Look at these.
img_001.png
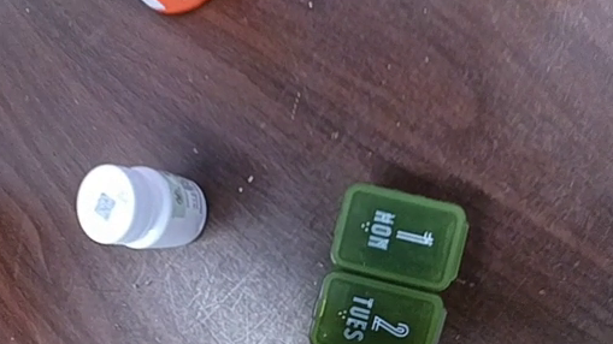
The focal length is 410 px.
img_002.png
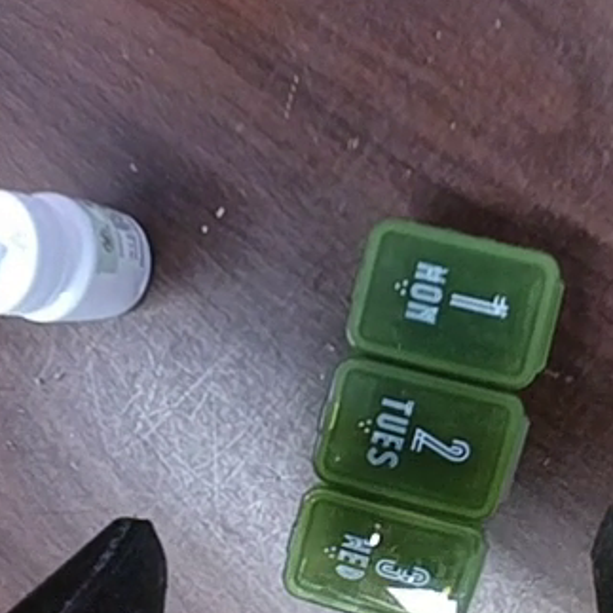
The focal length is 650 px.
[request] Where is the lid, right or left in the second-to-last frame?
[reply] left
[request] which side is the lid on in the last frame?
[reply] left
